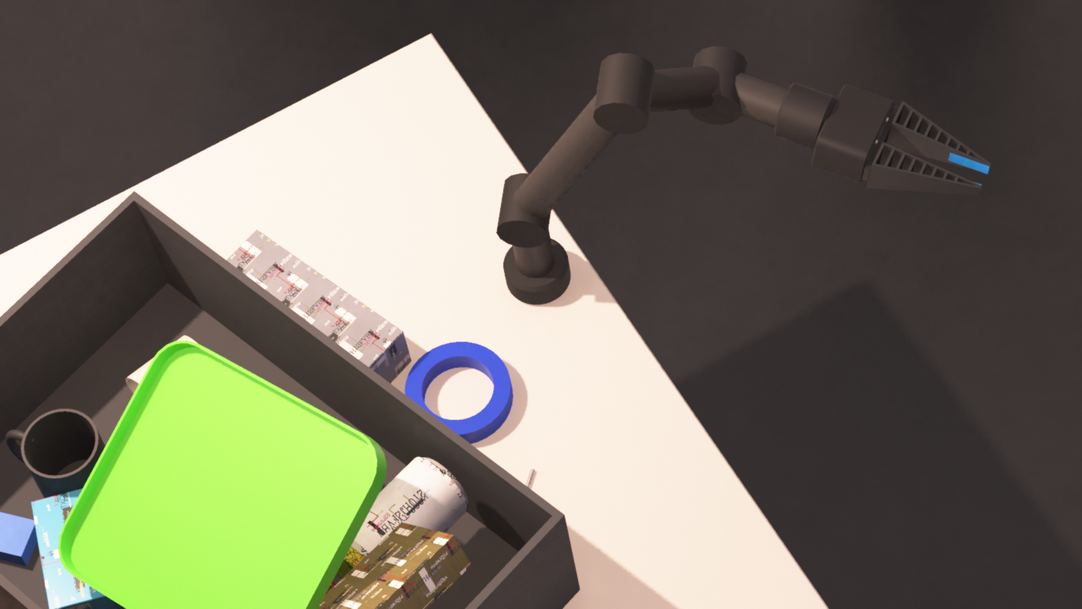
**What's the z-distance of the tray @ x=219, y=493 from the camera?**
2.82 m or so.

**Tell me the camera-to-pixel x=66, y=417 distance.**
Around 2.98 m.

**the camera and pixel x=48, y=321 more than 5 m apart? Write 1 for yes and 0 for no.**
0

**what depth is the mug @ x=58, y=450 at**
That's 3.02 m.

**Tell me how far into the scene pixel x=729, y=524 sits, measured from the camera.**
It's about 2.95 m away.

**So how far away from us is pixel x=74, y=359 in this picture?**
Roughly 3.10 m.

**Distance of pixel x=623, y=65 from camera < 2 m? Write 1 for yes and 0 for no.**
0

